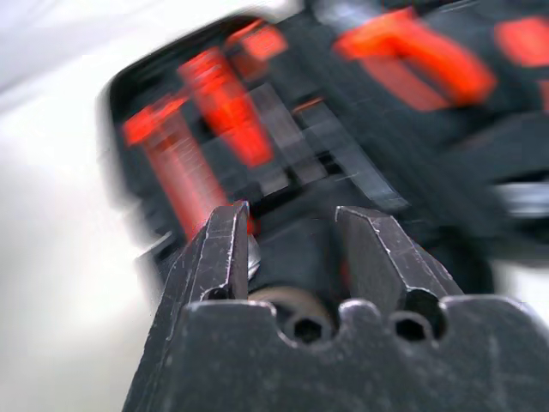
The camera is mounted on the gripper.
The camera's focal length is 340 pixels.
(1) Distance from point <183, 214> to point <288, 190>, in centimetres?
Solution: 5.9
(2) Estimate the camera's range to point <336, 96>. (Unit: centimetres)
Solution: 20.1
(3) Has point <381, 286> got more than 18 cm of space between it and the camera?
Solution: No.
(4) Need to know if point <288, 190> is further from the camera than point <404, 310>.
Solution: Yes.
